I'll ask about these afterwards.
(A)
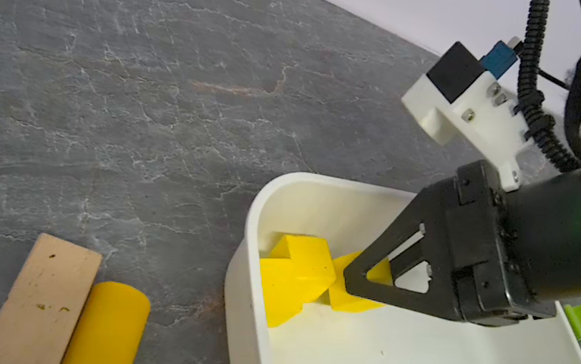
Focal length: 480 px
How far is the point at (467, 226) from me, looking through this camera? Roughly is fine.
~22 cm

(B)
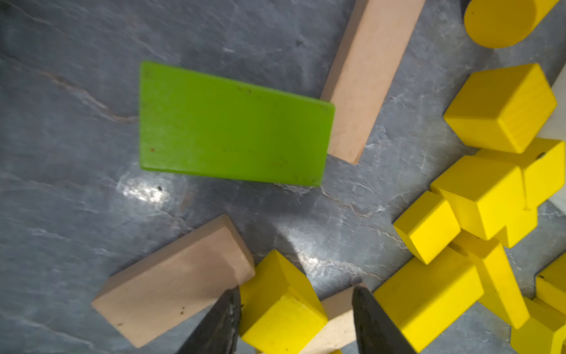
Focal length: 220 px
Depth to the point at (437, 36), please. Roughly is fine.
~11 cm

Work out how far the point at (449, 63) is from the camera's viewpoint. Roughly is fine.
~12 cm

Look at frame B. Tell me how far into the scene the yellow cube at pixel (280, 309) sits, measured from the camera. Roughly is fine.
~9 cm

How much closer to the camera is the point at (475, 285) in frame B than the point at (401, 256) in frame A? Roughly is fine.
14 cm

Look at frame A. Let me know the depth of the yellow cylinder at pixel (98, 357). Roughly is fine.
~21 cm

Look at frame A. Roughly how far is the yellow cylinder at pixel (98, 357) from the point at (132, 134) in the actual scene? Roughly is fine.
~15 cm

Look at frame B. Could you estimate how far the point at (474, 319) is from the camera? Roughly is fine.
~19 cm

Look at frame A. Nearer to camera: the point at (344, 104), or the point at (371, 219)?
The point at (371, 219)

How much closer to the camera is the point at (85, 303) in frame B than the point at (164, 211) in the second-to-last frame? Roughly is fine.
20 cm

